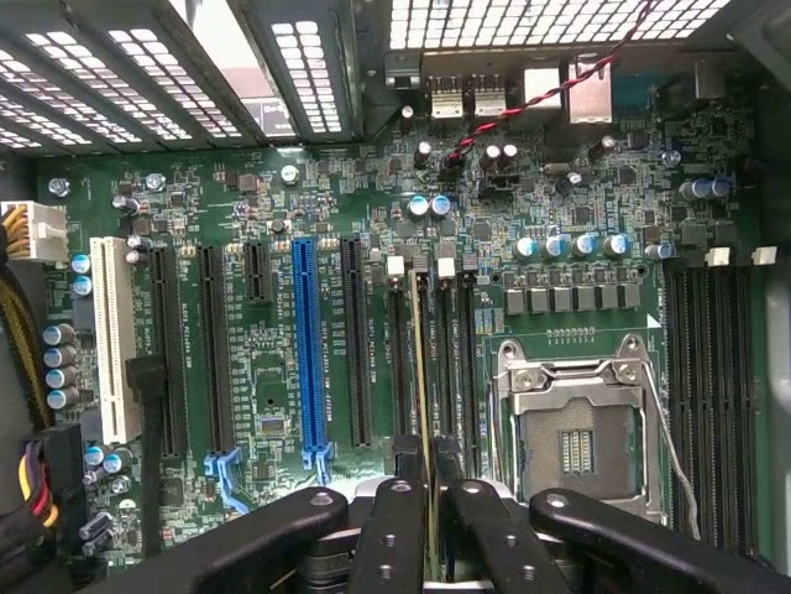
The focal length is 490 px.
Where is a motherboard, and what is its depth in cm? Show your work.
Location: (336, 300)
Opposite edges: (74, 361), (665, 310)
Span in the image = √((665 − 74)² + (361 − 310)²) = 593 px
Actual span ≈ 26.5 cm
Distance from the camera = focal length × actual span ÷ span in the image = 490 × 26.5 ÷ 593 = 21.9 cm
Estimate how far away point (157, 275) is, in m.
0.205
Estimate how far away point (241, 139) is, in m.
0.204
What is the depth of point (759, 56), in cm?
17.1
